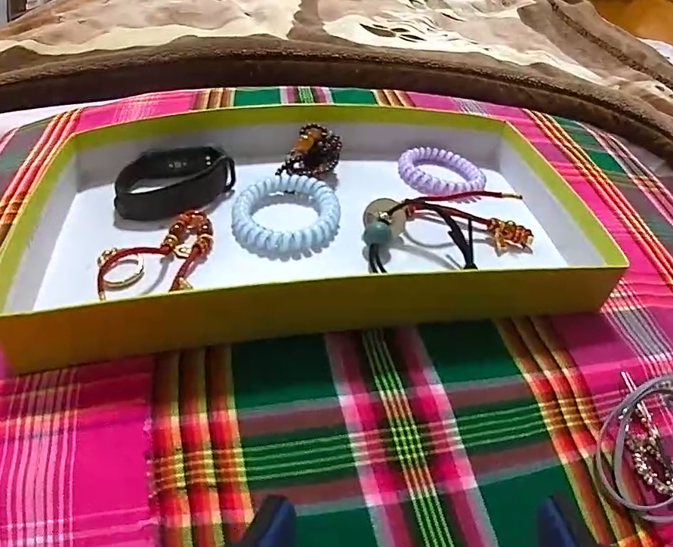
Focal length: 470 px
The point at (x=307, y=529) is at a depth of 12.6 cm.
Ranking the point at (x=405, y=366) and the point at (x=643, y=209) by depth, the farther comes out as the point at (x=643, y=209).
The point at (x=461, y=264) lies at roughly 22.2 cm from the camera.
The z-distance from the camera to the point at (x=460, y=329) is 19.2 cm.
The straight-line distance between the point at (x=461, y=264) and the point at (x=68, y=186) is 22.5 cm.
